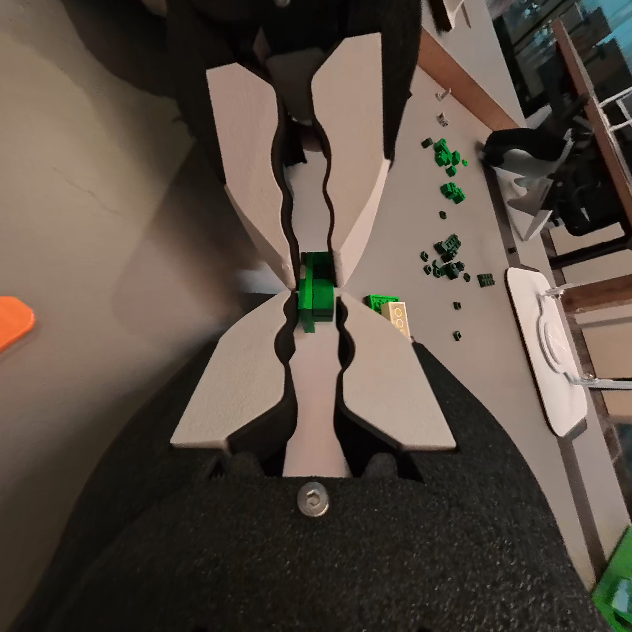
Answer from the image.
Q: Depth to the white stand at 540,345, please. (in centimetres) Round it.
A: about 37 cm
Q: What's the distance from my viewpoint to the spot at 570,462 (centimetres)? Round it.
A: about 34 cm
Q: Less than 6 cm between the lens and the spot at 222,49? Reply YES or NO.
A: NO
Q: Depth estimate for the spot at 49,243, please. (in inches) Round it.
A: about 4 in
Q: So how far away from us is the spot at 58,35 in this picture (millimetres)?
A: about 129 mm
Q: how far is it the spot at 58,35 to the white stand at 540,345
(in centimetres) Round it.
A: about 53 cm
